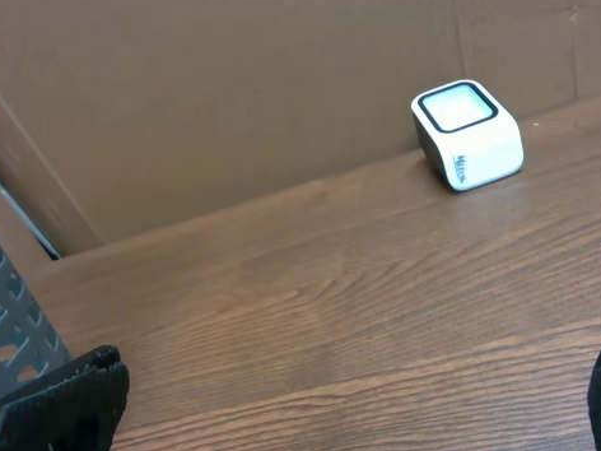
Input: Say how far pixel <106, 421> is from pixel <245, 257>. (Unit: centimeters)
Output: 41.2 cm.
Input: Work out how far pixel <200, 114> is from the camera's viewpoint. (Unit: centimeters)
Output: 61.7 cm.
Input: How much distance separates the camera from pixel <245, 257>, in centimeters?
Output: 50.2 cm.
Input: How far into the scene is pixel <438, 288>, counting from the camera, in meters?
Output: 0.336 m.
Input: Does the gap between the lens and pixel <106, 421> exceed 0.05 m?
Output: Yes.
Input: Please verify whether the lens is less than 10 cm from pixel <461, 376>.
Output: No.
